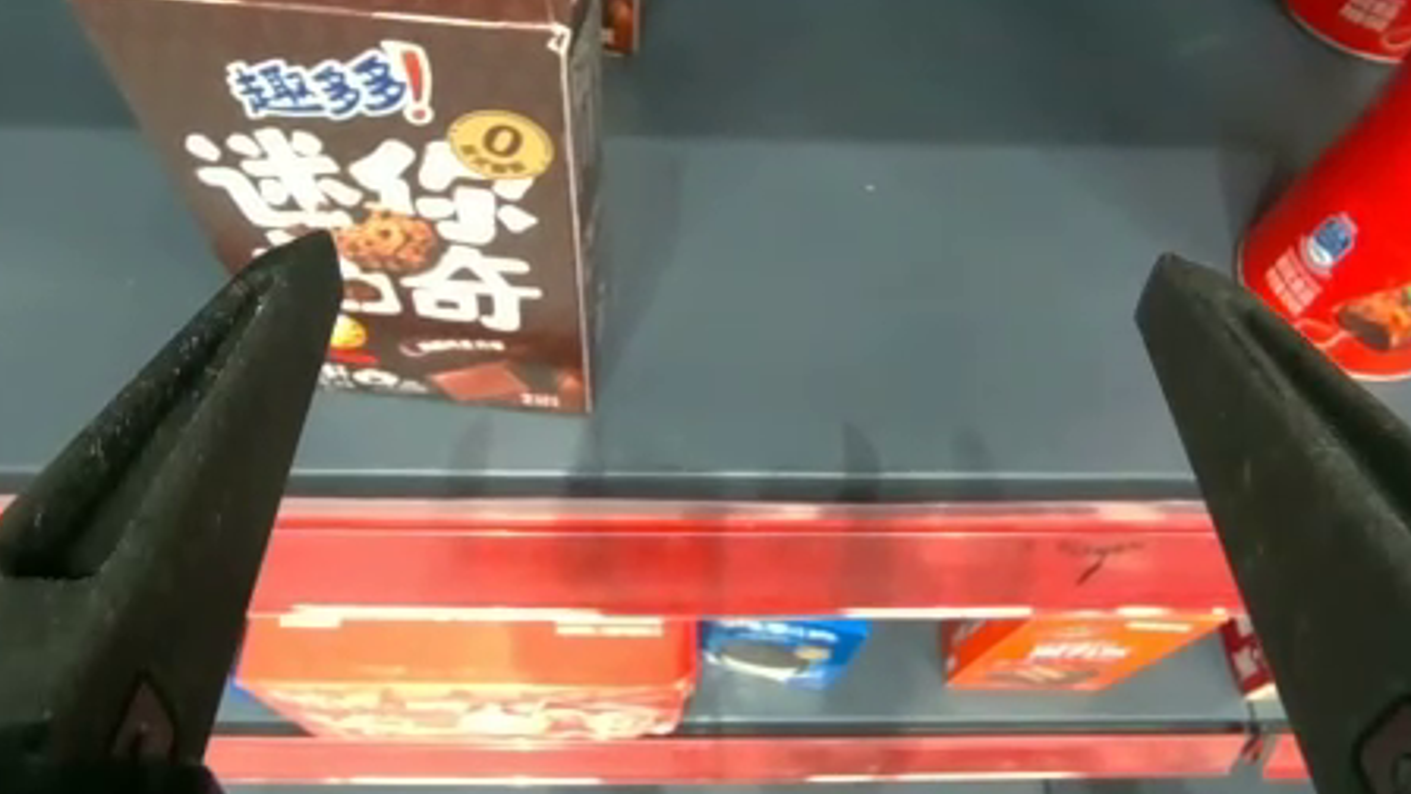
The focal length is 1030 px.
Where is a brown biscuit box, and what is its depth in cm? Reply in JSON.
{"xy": [332, 7], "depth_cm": 18.0}
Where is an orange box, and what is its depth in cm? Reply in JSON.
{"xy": [1075, 650], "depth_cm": 59.2}
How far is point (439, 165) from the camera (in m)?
0.214
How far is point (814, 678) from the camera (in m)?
0.672
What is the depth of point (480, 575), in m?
0.303
